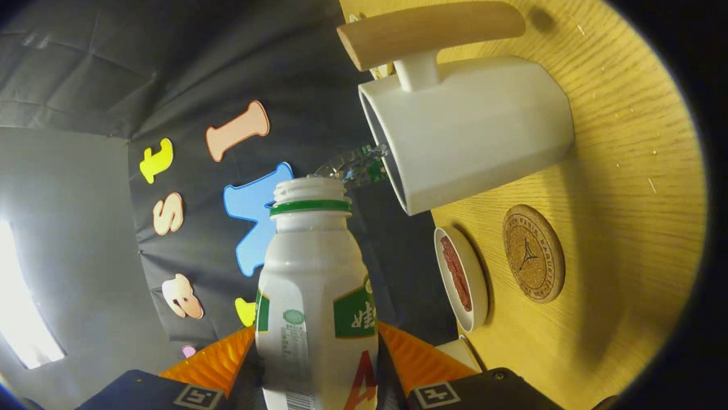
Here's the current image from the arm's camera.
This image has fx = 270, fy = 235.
Point 282,326 or point 510,297, farther from camera?
Answer:
My answer is point 510,297.
Range to point 492,118?
Answer:
111 mm.
Compared with point 442,325, is point 352,346 closer to the camera?
Answer:
yes
I want the depth gap: how far behind point 467,190 is point 321,133?
Answer:
Close to 670 mm.
How distant is point 467,190 from point 442,325?
Answer:
That's roughly 714 mm.
what's the real distance point 321,133 to point 352,346
Answer:
About 791 mm, straight-line.
